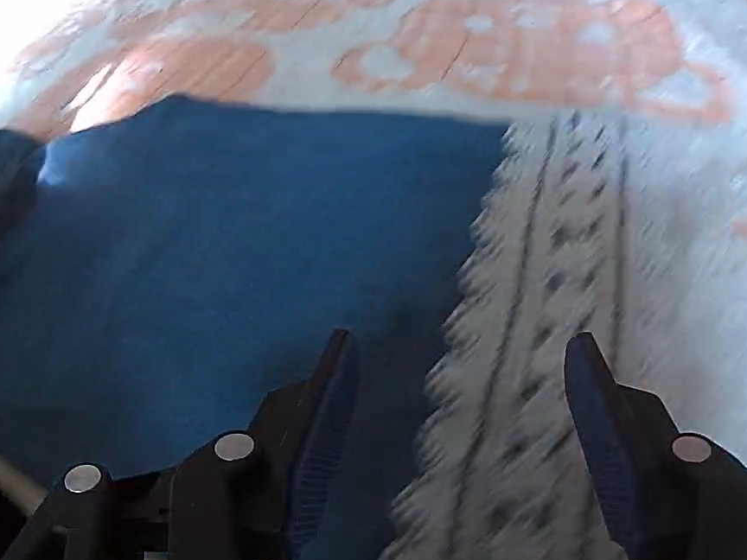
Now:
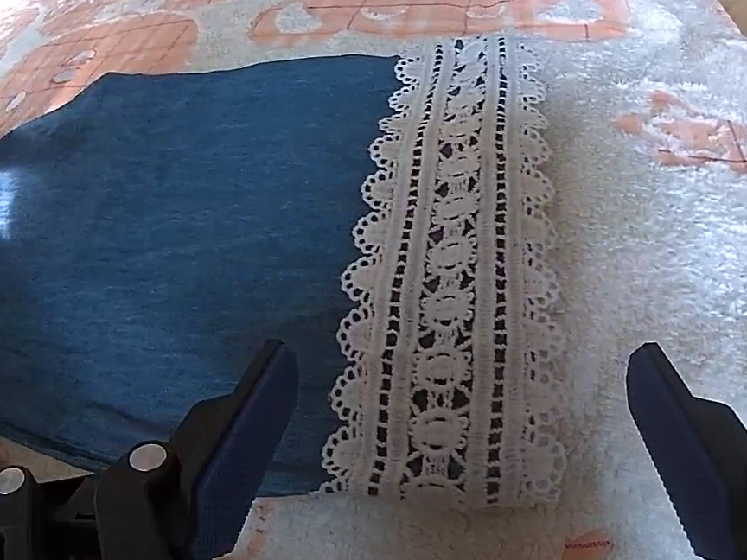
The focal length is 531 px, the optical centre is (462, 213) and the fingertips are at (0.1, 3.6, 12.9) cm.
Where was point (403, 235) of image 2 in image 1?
[504, 332]
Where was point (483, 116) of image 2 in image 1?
[601, 205]
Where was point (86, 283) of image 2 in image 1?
[134, 328]
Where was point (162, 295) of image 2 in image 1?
[222, 358]
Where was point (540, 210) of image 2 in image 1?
[657, 322]
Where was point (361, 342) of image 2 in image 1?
[443, 447]
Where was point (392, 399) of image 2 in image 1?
[469, 514]
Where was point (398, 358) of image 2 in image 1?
[481, 469]
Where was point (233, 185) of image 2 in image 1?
[308, 246]
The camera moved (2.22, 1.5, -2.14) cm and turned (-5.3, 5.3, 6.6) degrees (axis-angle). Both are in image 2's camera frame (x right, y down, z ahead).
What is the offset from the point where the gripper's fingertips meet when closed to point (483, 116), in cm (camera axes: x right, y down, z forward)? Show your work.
Same point in image 1: (601, 205)
Lens distortion: small
Without the rotation = (601, 205) rotated by (5.3, -5.3, -6.6) degrees = (546, 143)
Shift in x = 546 - 483 = 63 px
Pixels from centre = 546 - 462 = 84 px
Depth = (focal length * move right - pixels from centre * move ahead) / shift = (531 * 2.22 - 84 * (-2.14)) / 63 = (1178.82 - (-179.76)) / 63 = 1358.58 / 63 = 21.6 cm
Right of the camera = (x - centre x) * depth / focal length = (483 - 462) * 21.6 / 531 = 0.9 cm
Down from the camera = (y - centre y) * depth / focal length = (116 - 213) * 21.6 / 531 = -3.9 cm
From the fingertips = (right, down, depth) - fingertips = (0.9, -3.9, 21.6) - (0.1, 3.6, 12.9) = (0.8, -7.5, 8.7) cm
Between the fingers? no
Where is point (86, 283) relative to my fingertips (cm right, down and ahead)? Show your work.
Same point in image 1: (134, 328)
Lens distortion: too large to triangulate
Depth: about 18.9 cm
Right of the camera: about -16.5 cm
Down from the camera: about 3.1 cm
From the fingertips = (right, down, depth) - fingertips = (-16.5, 3.1, 18.9) - (0.1, 3.6, 12.9) = (-16.6, -0.5, 6.0) cm
Between the fingers? no
